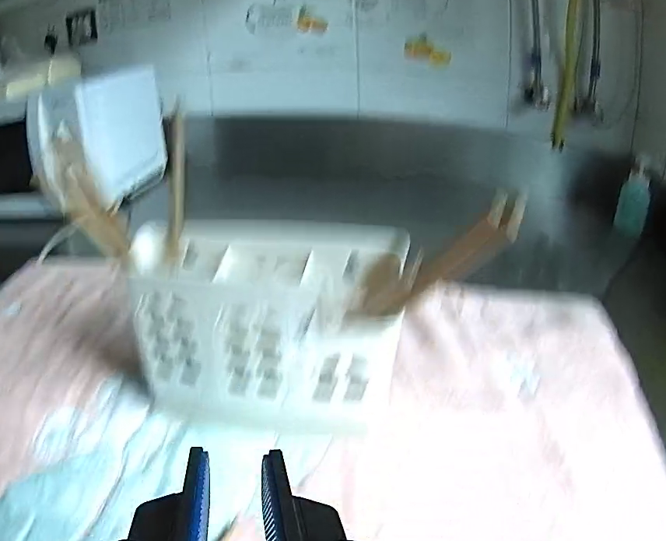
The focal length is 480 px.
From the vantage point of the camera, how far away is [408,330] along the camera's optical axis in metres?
0.490

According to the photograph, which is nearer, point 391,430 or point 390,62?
point 391,430

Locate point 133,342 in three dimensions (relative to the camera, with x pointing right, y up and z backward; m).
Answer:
(-0.202, -0.071, -0.454)

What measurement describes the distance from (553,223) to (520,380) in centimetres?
53.0

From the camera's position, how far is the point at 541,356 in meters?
0.462

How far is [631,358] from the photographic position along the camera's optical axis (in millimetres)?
488

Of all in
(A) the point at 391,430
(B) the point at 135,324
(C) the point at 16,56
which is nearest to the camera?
(B) the point at 135,324

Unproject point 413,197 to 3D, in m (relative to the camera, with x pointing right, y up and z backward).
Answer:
(0.158, 0.142, -0.916)

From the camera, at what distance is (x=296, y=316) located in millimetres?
302

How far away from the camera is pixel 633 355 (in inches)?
19.48

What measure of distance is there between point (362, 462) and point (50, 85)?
3.212 feet

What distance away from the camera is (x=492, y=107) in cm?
98.1

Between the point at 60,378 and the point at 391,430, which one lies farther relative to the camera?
the point at 60,378

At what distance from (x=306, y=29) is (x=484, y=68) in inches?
15.17

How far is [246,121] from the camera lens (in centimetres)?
103.9

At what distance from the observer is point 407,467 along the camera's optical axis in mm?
335

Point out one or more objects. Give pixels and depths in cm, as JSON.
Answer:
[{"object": "pink cloth", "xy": [502, 437], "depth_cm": 36.5}, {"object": "white slotted utensil caddy", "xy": [270, 344], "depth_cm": 31.5}]

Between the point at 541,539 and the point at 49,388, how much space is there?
0.442m
